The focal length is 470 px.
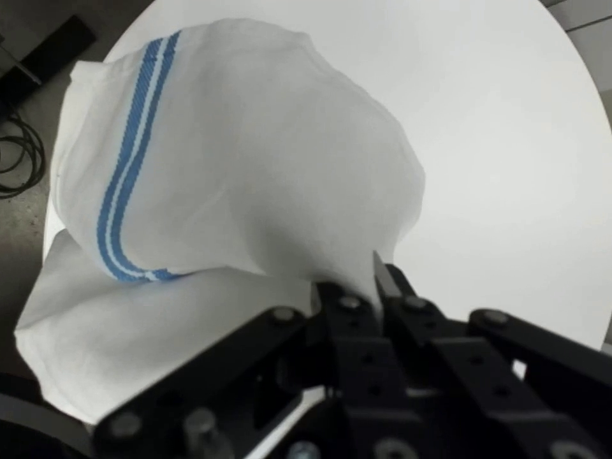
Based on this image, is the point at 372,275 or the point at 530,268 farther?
the point at 530,268

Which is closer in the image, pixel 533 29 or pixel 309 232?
pixel 309 232

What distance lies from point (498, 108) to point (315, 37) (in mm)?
296

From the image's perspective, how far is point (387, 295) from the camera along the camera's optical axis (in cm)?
13.9

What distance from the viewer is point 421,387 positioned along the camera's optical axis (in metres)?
0.109

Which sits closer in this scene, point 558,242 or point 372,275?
point 372,275

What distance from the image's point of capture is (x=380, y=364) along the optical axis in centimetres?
9.8

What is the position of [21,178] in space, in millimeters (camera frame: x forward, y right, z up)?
(1159, -739, 134)

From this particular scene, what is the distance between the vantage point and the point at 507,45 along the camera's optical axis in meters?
0.705

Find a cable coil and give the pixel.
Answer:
(4, 160)

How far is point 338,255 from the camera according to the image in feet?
0.496

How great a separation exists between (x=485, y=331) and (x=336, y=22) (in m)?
0.575

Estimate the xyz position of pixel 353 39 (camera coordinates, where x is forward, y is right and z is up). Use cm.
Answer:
(62.4, 6.2, 25.1)

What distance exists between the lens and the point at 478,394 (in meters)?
0.091

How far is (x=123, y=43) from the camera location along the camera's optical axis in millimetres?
527

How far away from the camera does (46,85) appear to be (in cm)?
115.3

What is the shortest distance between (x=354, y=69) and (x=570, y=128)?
37.6 cm

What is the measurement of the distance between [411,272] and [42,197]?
0.999 m
